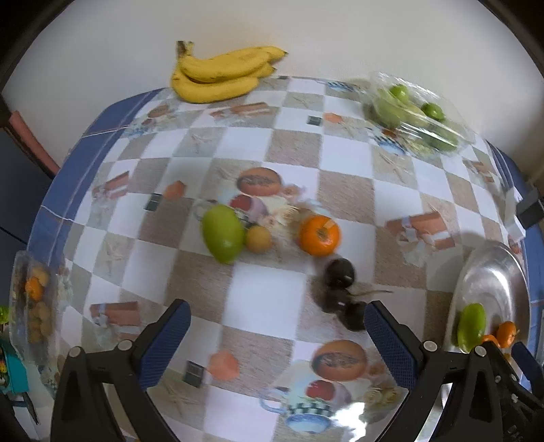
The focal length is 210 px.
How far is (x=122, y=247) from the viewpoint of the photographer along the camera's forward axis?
8.17 inches

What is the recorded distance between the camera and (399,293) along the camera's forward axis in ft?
0.573

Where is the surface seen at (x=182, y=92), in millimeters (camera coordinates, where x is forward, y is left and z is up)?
(280, 167, 264)

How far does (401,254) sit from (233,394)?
0.698ft

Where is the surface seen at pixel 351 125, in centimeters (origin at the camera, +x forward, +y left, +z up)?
(25.8, -11.1, 16.6)

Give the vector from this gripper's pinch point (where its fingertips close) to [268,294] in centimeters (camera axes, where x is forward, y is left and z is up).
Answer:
(5.2, 0.6, -1.5)

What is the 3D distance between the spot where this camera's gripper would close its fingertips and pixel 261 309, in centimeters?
5.6

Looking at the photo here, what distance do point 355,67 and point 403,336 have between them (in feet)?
1.439

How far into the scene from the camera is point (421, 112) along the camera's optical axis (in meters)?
0.226

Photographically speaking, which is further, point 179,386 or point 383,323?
point 179,386

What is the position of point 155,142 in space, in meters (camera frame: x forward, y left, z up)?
(0.269, 0.192, 0.156)

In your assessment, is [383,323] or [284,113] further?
[284,113]

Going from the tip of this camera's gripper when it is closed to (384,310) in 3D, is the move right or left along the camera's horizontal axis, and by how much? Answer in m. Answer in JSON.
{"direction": "right", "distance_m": 0.055}

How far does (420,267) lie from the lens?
18.2 centimetres

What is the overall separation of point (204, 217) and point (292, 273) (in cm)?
9.4

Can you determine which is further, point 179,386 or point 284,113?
point 284,113

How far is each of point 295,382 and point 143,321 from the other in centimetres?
16.1

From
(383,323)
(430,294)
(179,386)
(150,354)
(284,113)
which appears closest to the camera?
(150,354)

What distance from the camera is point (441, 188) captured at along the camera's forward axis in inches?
8.47

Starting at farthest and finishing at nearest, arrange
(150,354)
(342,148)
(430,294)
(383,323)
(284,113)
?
(284,113), (342,148), (430,294), (383,323), (150,354)

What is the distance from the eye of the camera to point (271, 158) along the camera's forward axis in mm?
238

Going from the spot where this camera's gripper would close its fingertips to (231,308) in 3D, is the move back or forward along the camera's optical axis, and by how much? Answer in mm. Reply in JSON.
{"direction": "forward", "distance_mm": 49}

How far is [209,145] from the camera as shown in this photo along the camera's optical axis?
253 millimetres

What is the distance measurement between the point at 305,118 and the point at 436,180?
209 mm

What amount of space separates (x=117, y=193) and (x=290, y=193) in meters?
0.249

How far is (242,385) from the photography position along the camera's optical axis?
0.151m

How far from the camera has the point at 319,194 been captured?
0.217 metres
